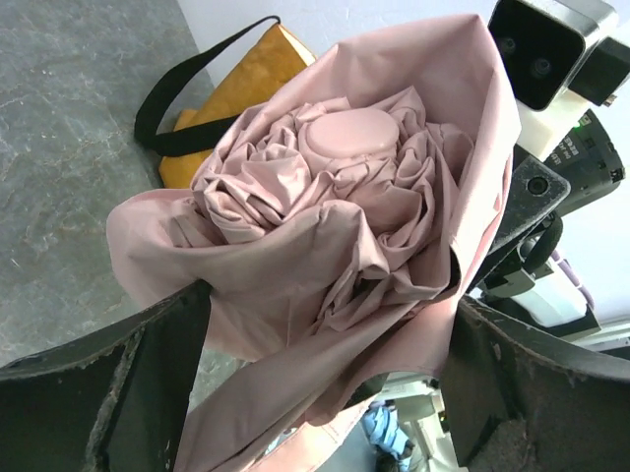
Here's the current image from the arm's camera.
Find the depth of point [324, 380]. Answer in centimetres. No need to be exact. Number only.
11
Can you tell how far point [244, 285] is from the camera? Answer in centimetres. No need to be exact. Number only.
11
Camera-to-point [186, 289] range? Answer in centimetres. No need to be exact. Number only.
13
I want to know how far point [483, 44] is from the camera. Answer in centimetres. No need to be exact. Number only.
9
Looking at this photo, what's the depth of point [424, 44]? Answer in centimetres. No need to be exact. Number only.
10
